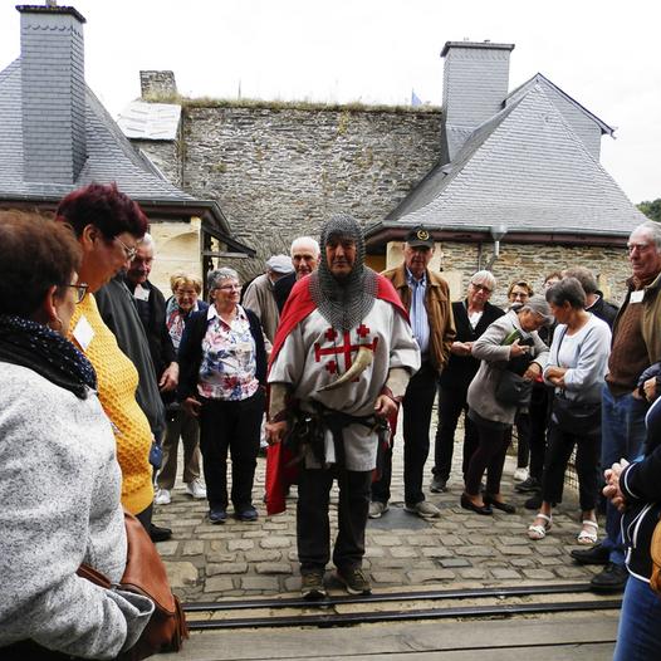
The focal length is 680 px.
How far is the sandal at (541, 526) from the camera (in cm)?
415.5
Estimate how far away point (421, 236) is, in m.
4.245
